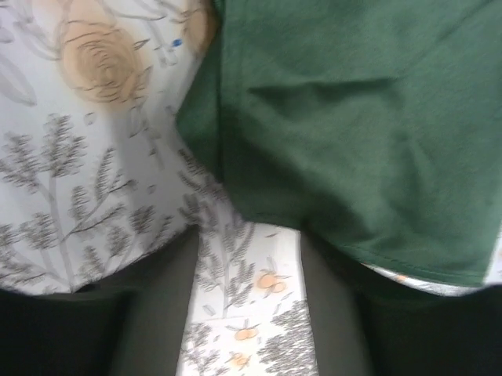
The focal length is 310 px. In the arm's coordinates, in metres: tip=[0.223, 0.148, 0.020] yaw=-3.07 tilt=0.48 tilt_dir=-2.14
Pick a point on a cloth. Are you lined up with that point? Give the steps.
Cloth: pixel (343, 117)
Spot straight below the gripper: (242, 220)
Offset right in the image ≈ 0.036 m
Offset up in the image ≈ 0.056 m
Image right, in the arm's axes = (cos(yaw), sin(yaw)) = (cos(-3.07), sin(-3.07)) = (-0.997, -0.072)
Image up, in the arm's axes = (-sin(yaw), cos(yaw)) = (0.072, -0.997)
Move = offset right × image right + offset up × image up = 0.036 × (-0.997, -0.072) + 0.056 × (0.072, -0.997) = (-0.032, -0.058) m
New position = tip + move = (0.223, 0.148) + (-0.032, -0.058) = (0.191, 0.090) m
Length of the move = √((-0.032)² + (-0.058)²) = 0.066 m
Lined up (within 0.02 m)? 0.066 ≥ 0.02, so no
